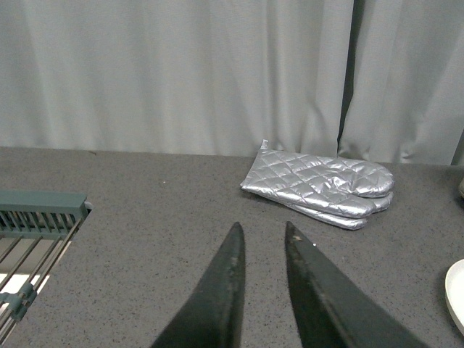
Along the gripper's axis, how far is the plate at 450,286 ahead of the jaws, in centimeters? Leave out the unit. 18
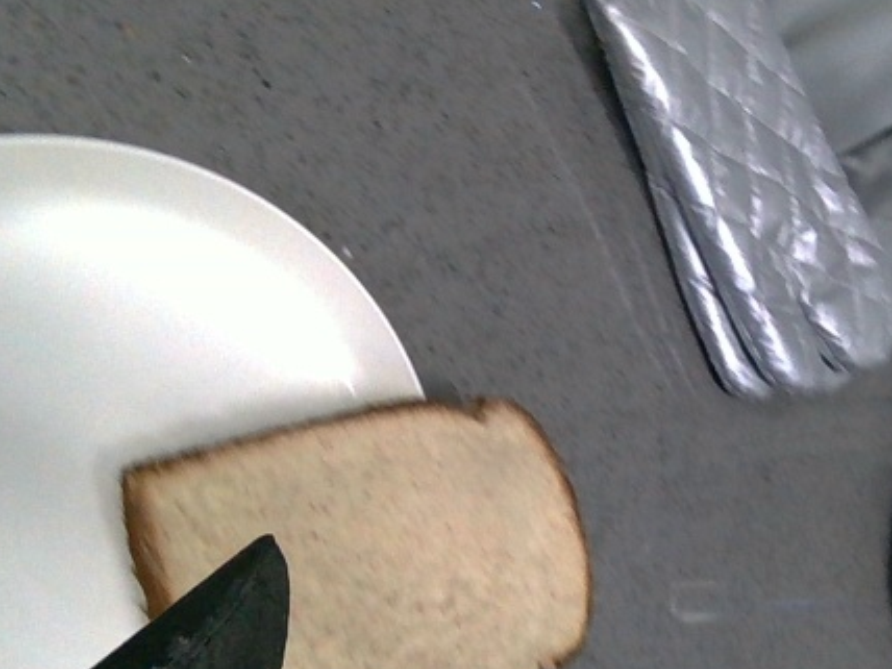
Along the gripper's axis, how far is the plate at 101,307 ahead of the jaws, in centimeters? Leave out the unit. 12
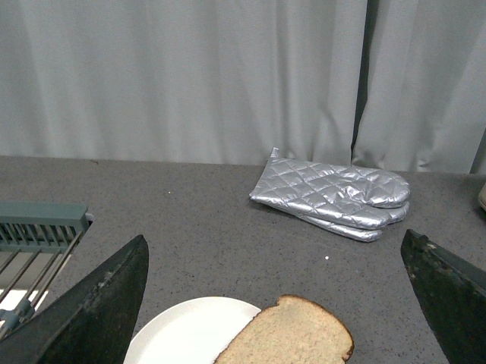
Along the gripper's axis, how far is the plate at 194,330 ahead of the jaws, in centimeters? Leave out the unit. 14
